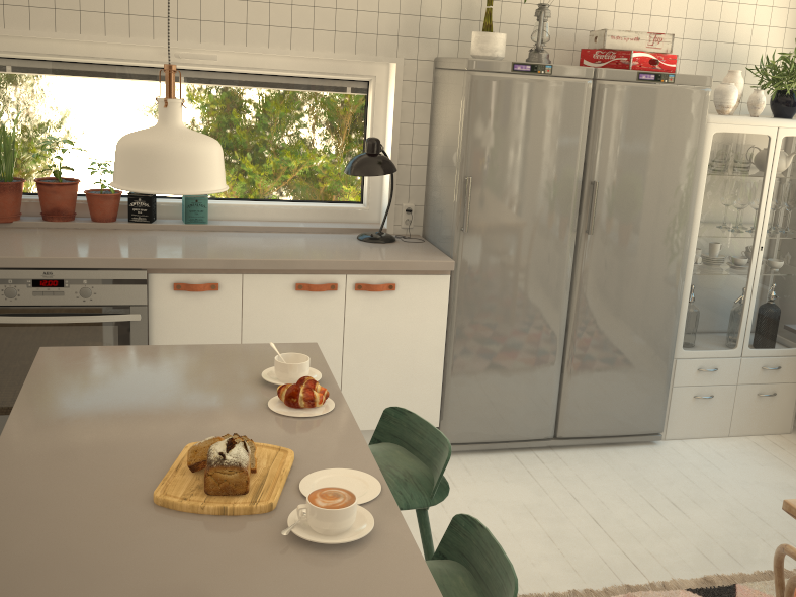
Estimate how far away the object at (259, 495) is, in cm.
183.7
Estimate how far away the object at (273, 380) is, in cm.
242.1
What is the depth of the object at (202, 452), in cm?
183.0
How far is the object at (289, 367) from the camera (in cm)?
241.7
